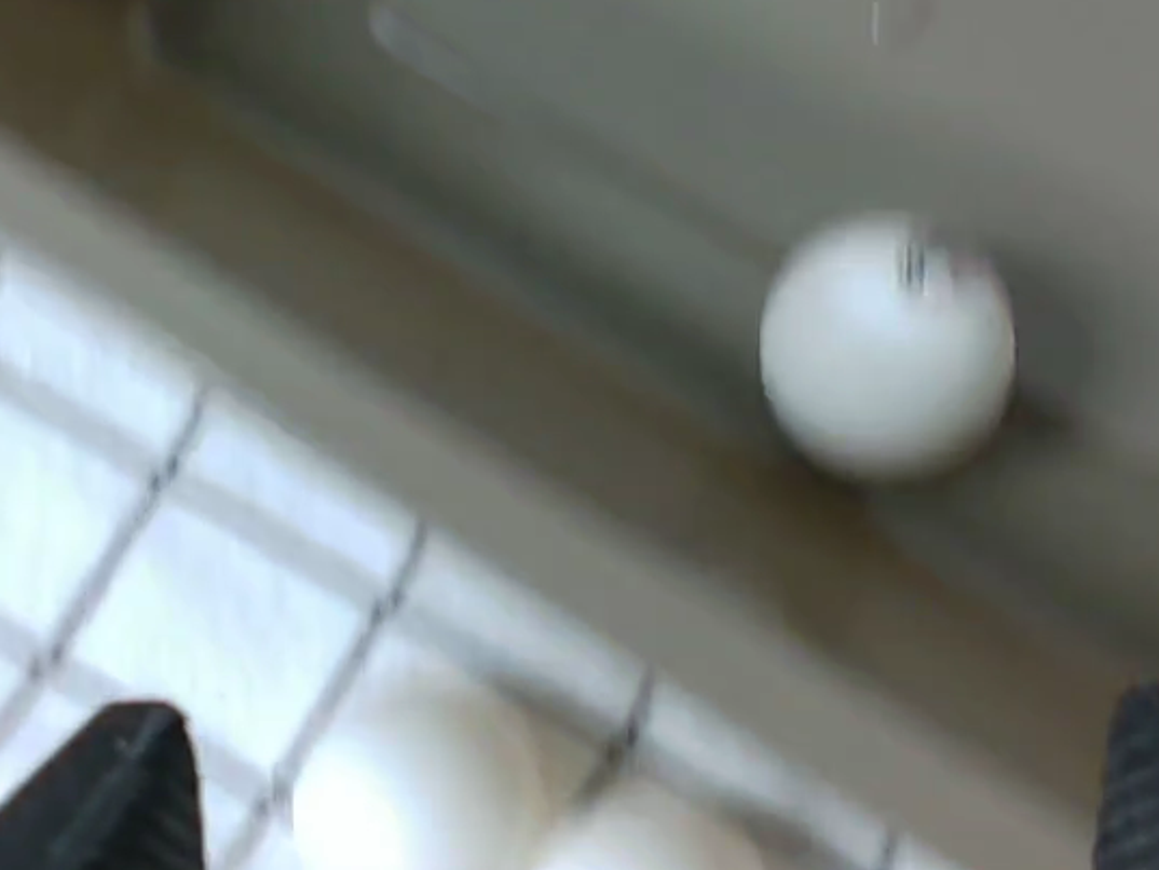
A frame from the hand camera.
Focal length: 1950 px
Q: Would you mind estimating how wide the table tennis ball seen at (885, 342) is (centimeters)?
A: around 4 cm
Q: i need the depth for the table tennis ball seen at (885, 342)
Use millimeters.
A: around 301 mm
